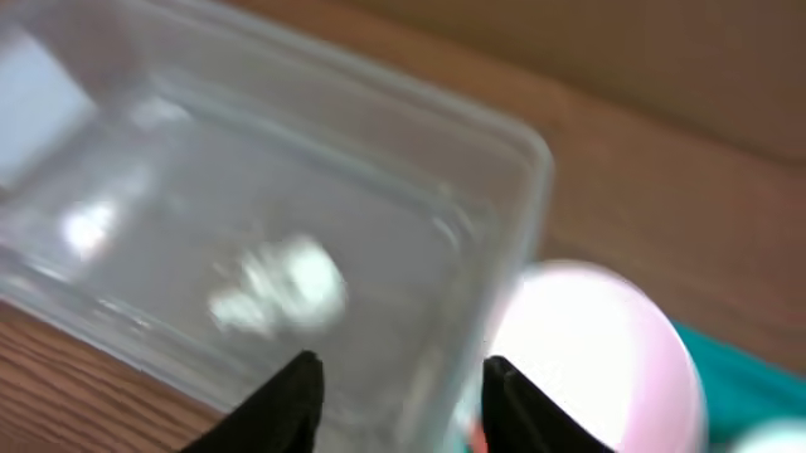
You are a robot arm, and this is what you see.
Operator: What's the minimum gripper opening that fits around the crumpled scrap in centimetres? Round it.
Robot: 6 cm or so.
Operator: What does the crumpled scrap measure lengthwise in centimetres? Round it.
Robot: It measures roughly 9 cm.
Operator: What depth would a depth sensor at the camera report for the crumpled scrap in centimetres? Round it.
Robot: Approximately 27 cm.
